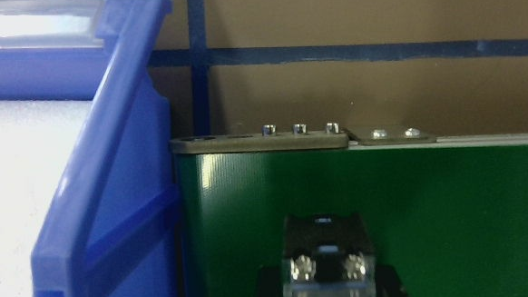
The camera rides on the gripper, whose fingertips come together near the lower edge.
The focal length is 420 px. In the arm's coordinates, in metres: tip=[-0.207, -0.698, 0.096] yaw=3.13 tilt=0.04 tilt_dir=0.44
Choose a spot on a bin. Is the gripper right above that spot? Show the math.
Bin: pixel (103, 262)
Going straight down, the gripper lands at: (325, 292)
Offset right in the picture ≈ -0.077 m
Offset up in the picture ≈ 0.018 m
Picture right, in the arm's axes = (cos(yaw), sin(yaw)) = (cos(3.13), sin(3.13)) = (-1.000, 0.012)
Picture up, in the arm's axes = (-sin(yaw), cos(yaw)) = (-0.012, -1.000)
Move = offset right × picture right + offset up × picture up = -0.077 × (-1.000, 0.012) + 0.018 × (-0.012, -1.000) = (0.077, -0.019) m
Goal = tip + move = (-0.207, -0.698) + (0.077, -0.019) = (-0.130, -0.717) m
Distance to move = √(0.077² + (-0.019)²) = 0.079 m
Lined up (within 0.02 m)? 0.079 ≥ 0.02, so no
